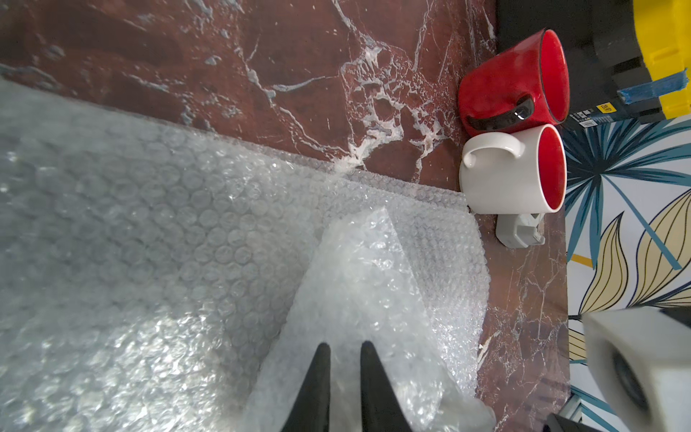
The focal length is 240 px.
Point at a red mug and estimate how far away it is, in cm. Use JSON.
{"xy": [514, 92], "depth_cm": 23.9}
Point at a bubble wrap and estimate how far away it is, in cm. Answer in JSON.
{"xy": [162, 225], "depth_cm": 13.3}
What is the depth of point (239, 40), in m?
0.159
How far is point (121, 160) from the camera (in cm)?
12.4
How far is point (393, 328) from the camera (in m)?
0.109
